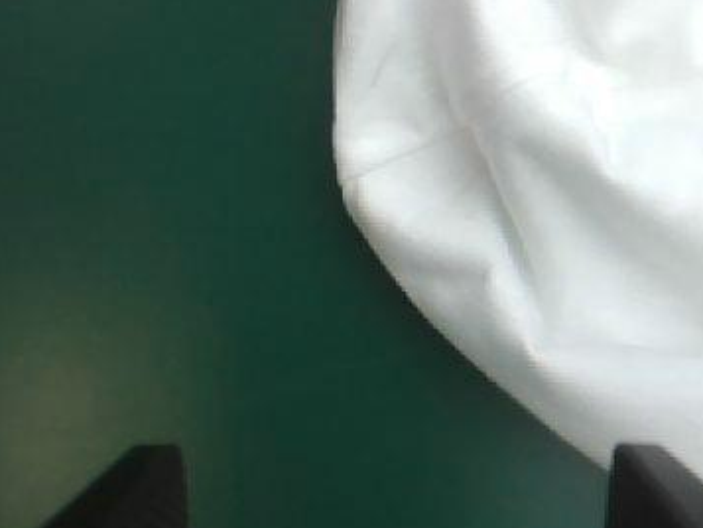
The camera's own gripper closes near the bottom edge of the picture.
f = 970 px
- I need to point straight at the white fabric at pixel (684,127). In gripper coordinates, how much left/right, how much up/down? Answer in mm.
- right: 67mm and up: 20mm
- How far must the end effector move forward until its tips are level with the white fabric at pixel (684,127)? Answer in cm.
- 12.0cm
